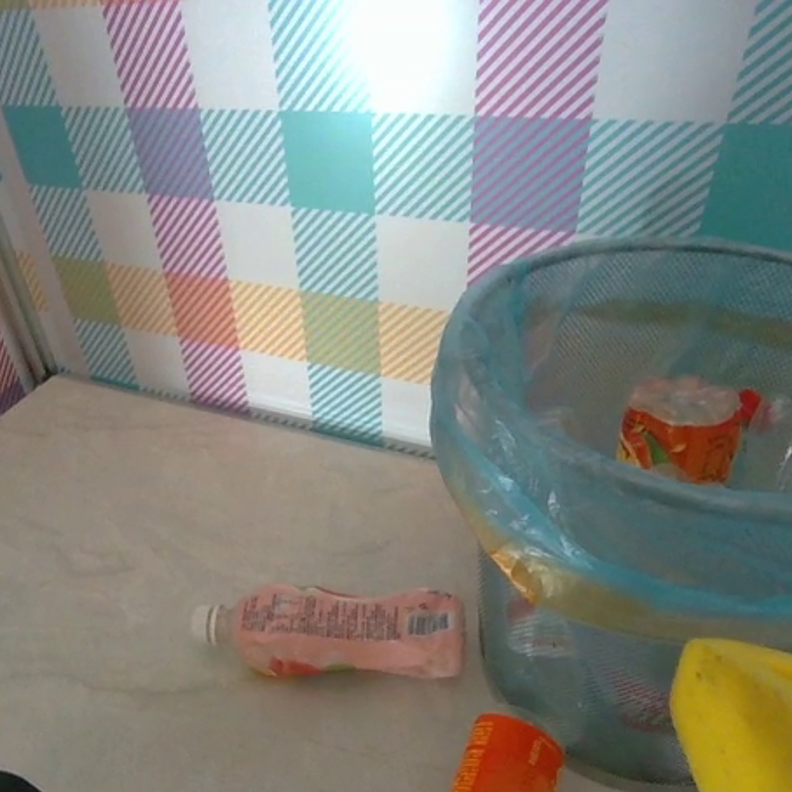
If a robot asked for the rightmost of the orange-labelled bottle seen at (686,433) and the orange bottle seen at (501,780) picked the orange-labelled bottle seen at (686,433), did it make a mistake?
No.

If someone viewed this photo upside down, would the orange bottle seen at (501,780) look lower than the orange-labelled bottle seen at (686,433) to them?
No.

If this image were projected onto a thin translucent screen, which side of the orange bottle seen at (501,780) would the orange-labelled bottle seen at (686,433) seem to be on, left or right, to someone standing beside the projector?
Right.

